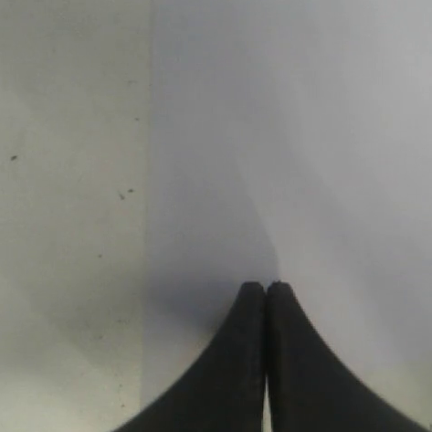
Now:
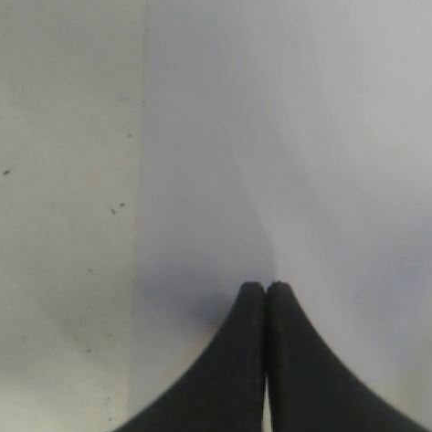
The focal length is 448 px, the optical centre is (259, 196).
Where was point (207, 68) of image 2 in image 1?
[215, 51]
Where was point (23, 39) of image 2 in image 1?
[27, 22]
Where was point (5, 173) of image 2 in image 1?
[13, 158]
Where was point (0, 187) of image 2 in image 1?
[7, 173]
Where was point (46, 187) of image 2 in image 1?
[53, 173]
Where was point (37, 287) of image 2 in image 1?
[47, 274]
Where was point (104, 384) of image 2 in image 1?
[116, 371]
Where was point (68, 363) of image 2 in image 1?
[79, 350]
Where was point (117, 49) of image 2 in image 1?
[122, 32]
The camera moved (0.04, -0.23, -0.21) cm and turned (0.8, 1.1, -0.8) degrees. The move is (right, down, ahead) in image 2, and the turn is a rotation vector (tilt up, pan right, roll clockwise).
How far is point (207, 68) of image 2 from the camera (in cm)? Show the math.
Same point in image 1: (215, 51)
Lens distortion: small
With the camera's turn undone = (215, 51) rotated by (-0.8, -1.1, 0.8) degrees = (208, 57)
Shift in y = 57 - 68 = -11 px
Pixels from centre = 57 - 196 = -139 px
Depth = (focal length * move down - pixels from centre * move ahead) / shift = (448 * (-0.23) - (-139) * (-0.21)) / (-11) = (-103.04 - 29.19) / (-11) = -132.23 / (-11) = 12.0 cm
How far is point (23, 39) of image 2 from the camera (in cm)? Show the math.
Same point in image 1: (27, 22)
Lens distortion: small
With the camera's turn undone = (27, 22) rotated by (-0.8, -1.1, 0.8) degrees = (20, 24)
Shift in y = 24 - 39 = -15 px
Pixels from centre = 24 - 196 = -172 px
Depth = (focal length * move down - pixels from centre * move ahead) / shift = (448 * (-0.23) - (-172) * (-0.21)) / (-15) = (-103.04 - 36.12) / (-15) = -139.16 / (-15) = 9.3 cm
